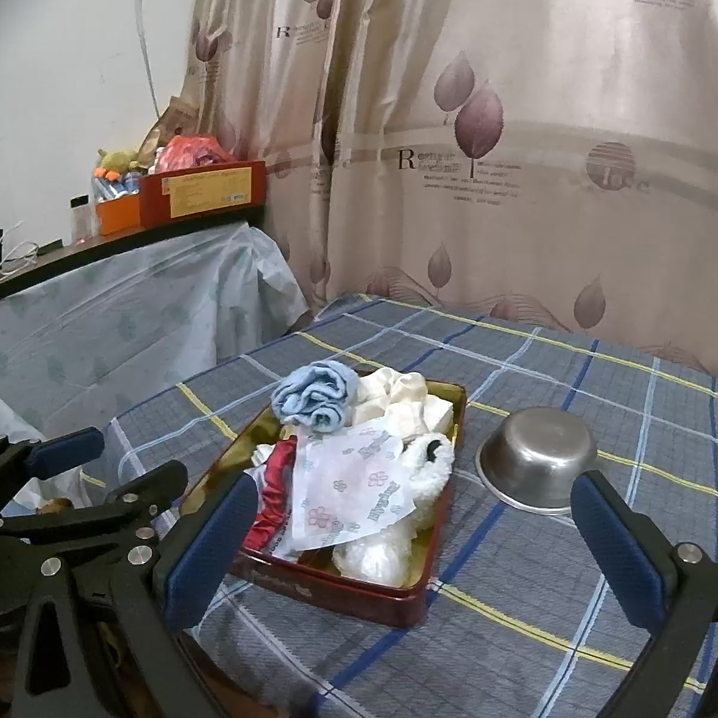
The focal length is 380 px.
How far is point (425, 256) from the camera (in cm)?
70.6
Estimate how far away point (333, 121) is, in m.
0.634
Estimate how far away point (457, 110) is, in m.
0.546
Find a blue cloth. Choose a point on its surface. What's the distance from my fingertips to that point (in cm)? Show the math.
Where the fingertips would meet: pixel (417, 468), depth ≈ 12.9 cm
Blue cloth: pixel (313, 395), depth ≈ 26.6 cm
Forward = object depth - fingertip depth = 26.6 - 12.9 = 13.7 cm
Right of the fingertips ≈ -7.4 cm
Down from the fingertips ≈ -1.5 cm
Total distance = sqrt(forward^2 + right^2 + down^2) = sqrt(13.7^2 + (-7.4)^2 + (-1.5)^2) = 15.6 cm
